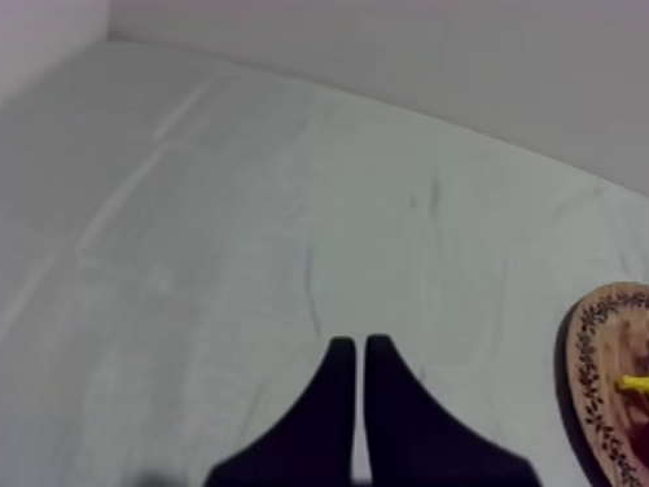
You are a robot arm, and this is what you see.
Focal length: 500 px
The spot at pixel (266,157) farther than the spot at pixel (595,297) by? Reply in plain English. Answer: 78 mm.
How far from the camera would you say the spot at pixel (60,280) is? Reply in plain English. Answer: 338 mm from the camera.
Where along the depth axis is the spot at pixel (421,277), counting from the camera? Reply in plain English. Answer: Its depth is about 416 mm.
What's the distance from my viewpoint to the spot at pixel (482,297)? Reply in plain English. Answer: About 415 mm from the camera.
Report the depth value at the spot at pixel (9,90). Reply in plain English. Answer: The spot at pixel (9,90) sits about 492 mm away.
